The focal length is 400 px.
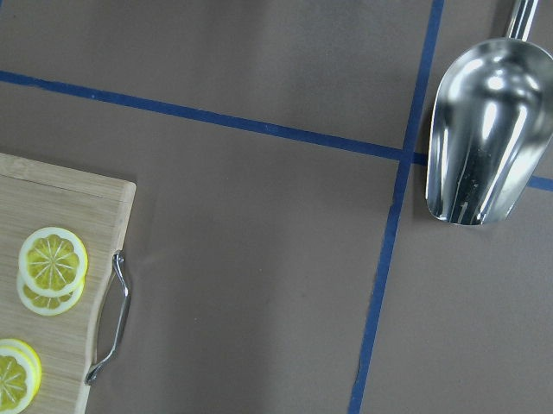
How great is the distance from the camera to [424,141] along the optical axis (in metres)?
0.35

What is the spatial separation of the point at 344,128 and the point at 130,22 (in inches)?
8.66

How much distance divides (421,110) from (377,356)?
219 millimetres

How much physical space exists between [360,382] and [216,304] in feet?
0.47

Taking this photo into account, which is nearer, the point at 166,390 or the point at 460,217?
the point at 460,217

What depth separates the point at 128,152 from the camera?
1.192 ft

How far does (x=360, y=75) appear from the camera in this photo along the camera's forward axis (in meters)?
0.36

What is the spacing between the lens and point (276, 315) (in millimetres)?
353

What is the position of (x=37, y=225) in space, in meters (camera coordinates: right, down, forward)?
(-0.209, 0.017, 0.347)

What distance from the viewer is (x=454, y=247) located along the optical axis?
13.67 inches

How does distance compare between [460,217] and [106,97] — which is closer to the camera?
[460,217]

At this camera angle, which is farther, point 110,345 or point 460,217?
point 110,345

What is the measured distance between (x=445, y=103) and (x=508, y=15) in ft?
0.37

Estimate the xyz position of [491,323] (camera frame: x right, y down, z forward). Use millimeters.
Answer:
(184, 101, 344)

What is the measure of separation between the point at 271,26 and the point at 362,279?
0.793ft

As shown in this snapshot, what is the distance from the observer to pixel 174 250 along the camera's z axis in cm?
35.9

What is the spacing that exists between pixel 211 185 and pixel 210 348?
14.6cm

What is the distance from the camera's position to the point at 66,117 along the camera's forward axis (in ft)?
1.21

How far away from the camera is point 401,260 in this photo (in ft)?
1.15

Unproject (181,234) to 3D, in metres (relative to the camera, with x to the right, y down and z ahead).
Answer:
(-0.087, 0.026, 0.359)

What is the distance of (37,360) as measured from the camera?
1.124ft
